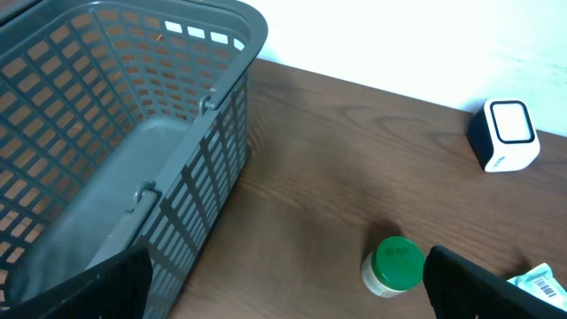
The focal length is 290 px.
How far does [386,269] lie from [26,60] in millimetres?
510

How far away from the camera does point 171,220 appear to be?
0.920 ft

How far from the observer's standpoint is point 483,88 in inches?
23.10

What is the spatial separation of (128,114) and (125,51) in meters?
0.13

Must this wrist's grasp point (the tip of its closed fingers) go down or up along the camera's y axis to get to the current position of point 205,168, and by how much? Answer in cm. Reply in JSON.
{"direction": "up", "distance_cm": 2.3}

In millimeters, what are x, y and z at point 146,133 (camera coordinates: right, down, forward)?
(-269, -51, 554)

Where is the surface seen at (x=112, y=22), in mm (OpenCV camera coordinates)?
(-243, -191, 398)

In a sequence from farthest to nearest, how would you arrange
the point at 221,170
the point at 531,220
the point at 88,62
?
the point at 531,220
the point at 88,62
the point at 221,170

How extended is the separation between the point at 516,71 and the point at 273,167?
496 millimetres

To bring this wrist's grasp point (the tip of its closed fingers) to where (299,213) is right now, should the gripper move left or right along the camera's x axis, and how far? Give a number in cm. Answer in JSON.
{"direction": "right", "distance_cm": 2.5}

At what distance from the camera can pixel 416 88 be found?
641 mm

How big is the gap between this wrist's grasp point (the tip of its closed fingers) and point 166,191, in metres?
0.15

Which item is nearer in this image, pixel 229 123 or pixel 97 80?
pixel 229 123

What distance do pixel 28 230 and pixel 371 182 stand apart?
0.54 metres

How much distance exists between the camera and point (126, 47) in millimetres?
432

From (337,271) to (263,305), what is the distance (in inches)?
4.85

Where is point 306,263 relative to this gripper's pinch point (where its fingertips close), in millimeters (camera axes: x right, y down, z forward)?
(34, 130, 357)

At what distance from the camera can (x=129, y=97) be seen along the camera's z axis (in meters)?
0.51

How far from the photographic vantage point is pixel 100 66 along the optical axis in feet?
1.41

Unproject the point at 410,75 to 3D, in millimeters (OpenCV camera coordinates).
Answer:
(271, -182, 623)

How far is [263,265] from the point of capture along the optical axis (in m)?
0.45

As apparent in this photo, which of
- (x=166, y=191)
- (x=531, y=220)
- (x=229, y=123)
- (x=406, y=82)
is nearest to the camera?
(x=166, y=191)

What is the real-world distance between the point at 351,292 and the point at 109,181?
44.0cm

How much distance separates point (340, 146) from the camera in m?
0.58

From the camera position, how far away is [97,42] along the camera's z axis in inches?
16.08

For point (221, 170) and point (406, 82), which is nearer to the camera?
point (221, 170)

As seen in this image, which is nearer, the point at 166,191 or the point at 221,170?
the point at 166,191
